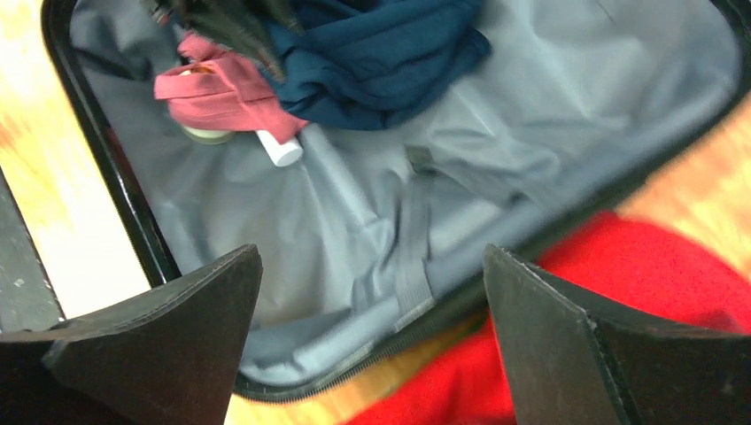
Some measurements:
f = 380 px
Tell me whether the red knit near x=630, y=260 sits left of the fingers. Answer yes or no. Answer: No.
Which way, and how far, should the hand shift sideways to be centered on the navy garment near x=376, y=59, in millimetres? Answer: Probably 9 millimetres to the right.
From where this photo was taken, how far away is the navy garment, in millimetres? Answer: That's 301 millimetres.
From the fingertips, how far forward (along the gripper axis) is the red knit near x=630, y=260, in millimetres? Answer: 32 millimetres more.
